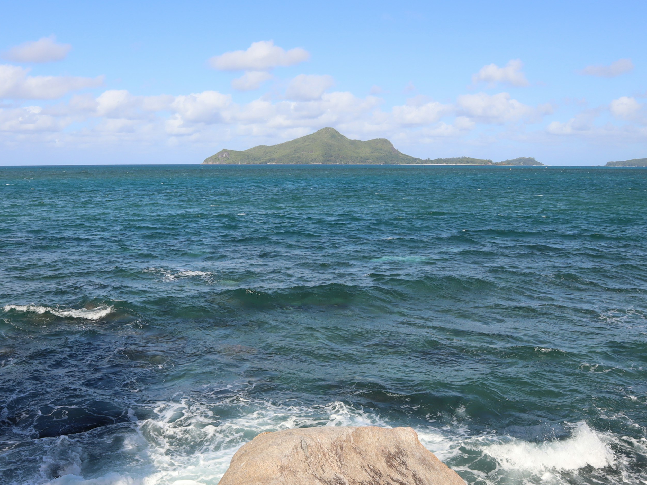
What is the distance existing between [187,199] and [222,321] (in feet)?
175

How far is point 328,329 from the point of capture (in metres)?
18.0

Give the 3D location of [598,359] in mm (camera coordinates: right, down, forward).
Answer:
(7867, 3360, 15565)

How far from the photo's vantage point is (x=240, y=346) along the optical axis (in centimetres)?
1651

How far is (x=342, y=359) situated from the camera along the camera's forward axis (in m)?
15.6

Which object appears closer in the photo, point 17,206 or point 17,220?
point 17,220

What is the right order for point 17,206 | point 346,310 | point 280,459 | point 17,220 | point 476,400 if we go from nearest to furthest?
point 280,459 < point 476,400 < point 346,310 < point 17,220 < point 17,206

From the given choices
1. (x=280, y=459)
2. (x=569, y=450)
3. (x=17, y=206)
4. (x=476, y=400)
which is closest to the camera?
(x=280, y=459)

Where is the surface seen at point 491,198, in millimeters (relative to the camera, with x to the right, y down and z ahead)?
(22474, -5923, 71365)

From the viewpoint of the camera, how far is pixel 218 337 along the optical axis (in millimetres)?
17207

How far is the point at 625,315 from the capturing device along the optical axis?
63.9ft

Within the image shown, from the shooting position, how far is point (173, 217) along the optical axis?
48209mm

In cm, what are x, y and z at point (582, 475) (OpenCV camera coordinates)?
(495, 446, 1045)

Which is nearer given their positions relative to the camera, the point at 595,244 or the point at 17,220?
the point at 595,244

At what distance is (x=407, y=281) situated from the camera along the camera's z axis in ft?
77.9

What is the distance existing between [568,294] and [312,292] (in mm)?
10491

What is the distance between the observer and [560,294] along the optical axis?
22.2 m

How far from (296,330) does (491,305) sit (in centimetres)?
783

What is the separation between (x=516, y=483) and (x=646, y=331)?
34.3 ft

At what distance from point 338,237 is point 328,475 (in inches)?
1200

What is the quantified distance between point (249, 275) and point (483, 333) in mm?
11391

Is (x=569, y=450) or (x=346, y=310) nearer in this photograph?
(x=569, y=450)

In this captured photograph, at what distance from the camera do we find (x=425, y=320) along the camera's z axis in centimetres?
1898
